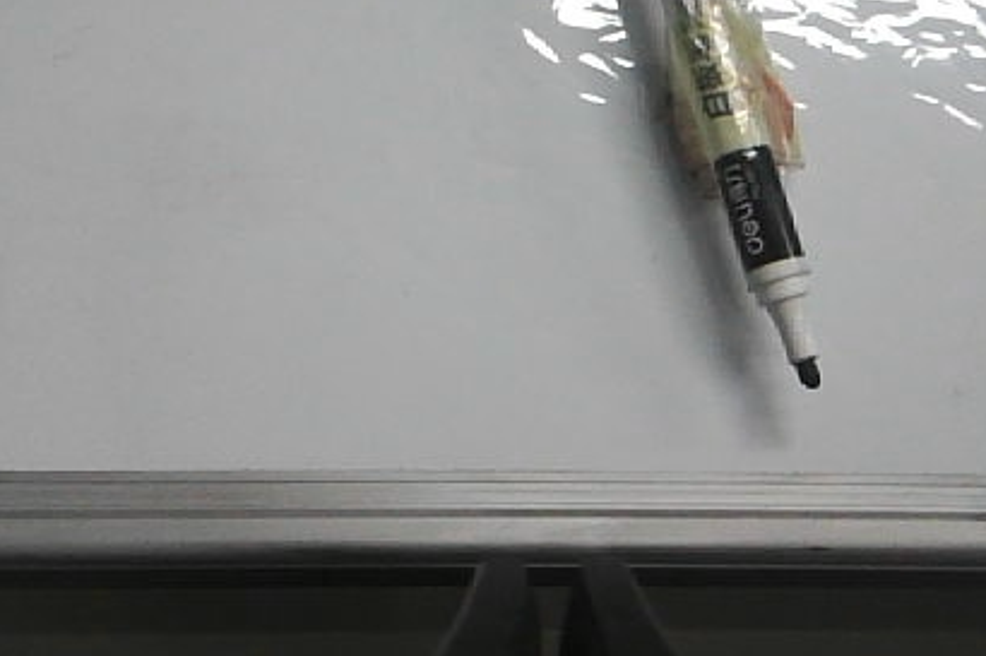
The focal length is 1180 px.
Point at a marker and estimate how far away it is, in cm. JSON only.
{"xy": [715, 90], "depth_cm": 28.1}
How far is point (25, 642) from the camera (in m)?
0.288
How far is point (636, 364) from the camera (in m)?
0.290
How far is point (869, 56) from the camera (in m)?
0.317
